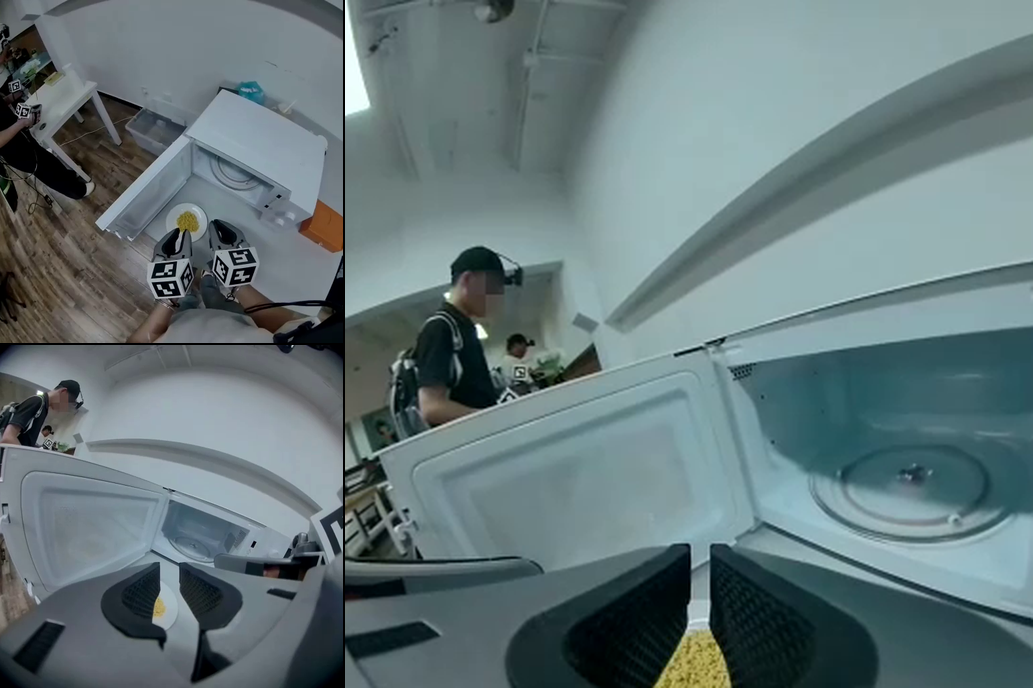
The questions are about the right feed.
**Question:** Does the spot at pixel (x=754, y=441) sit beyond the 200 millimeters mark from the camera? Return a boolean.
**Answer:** True

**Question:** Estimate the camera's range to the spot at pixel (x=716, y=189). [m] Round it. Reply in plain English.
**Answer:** Relative to the camera, the spot at pixel (x=716, y=189) sits at a depth of 1.07 meters.

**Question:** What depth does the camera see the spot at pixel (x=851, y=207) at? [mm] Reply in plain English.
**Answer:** Along the camera's viewing axis, the spot at pixel (x=851, y=207) is 819 millimeters out.

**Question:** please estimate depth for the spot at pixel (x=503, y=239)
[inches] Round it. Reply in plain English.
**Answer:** The depth of the spot at pixel (x=503, y=239) is 89 inches.

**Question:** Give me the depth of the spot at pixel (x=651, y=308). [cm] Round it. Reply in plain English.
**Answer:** Measured from the camera, the spot at pixel (x=651, y=308) is 206 centimeters away.

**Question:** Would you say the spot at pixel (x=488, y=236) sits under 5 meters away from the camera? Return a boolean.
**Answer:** True

